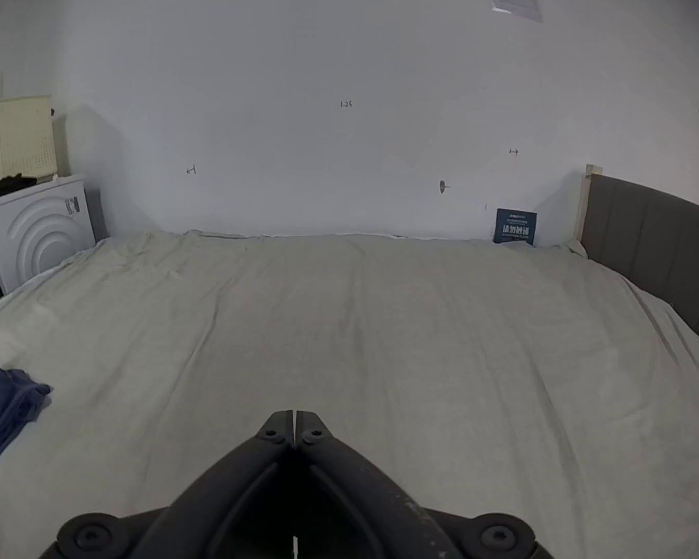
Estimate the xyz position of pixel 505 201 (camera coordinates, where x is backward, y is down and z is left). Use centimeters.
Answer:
(-100.3, -28.9, -59.8)

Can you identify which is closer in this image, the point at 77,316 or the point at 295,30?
the point at 77,316

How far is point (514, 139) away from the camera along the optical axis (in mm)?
907

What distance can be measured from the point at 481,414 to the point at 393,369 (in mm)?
132

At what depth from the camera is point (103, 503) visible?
0.159 meters

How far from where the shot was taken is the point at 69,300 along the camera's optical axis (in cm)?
49.9

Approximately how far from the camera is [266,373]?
0.371 meters

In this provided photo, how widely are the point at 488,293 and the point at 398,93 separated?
2.411ft

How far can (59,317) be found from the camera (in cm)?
42.9

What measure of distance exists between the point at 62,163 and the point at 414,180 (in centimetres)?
186.8

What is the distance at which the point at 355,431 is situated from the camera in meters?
0.298

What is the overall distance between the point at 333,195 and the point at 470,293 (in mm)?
646

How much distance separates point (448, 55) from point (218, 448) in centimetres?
122.1

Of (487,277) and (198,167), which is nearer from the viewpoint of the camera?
(487,277)

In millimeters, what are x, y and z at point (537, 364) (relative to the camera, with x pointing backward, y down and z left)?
(-388, 125, -294)

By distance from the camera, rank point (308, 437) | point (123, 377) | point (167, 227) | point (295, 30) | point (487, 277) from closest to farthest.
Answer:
point (308, 437), point (123, 377), point (487, 277), point (295, 30), point (167, 227)

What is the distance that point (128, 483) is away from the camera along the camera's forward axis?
7.51 inches

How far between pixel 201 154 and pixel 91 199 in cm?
78.5

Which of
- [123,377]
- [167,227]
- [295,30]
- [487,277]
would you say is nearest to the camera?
[123,377]

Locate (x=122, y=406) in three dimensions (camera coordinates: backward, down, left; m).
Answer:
(-0.278, 0.168, 0.288)

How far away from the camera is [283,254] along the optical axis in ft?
2.664

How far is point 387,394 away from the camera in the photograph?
1.146ft

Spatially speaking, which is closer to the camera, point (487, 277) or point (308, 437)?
point (308, 437)
